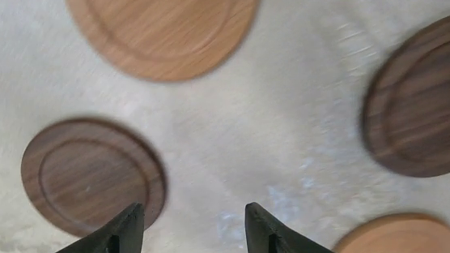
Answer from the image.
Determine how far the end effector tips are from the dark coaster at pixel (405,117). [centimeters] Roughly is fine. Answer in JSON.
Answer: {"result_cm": 13}
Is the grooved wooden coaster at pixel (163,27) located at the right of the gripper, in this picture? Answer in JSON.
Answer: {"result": false}
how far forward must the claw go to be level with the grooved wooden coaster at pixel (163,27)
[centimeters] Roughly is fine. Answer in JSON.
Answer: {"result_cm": 7}
